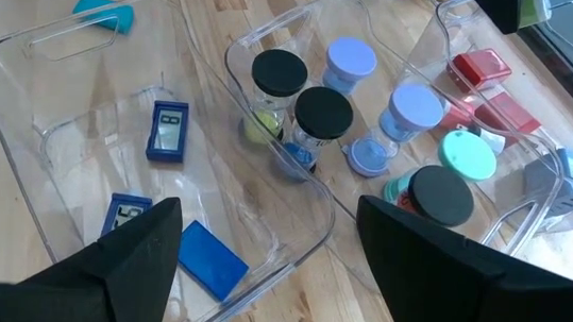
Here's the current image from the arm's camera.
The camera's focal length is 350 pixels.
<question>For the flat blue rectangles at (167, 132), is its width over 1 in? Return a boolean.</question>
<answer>True</answer>
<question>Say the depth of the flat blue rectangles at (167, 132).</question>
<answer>13.4 in.</answer>
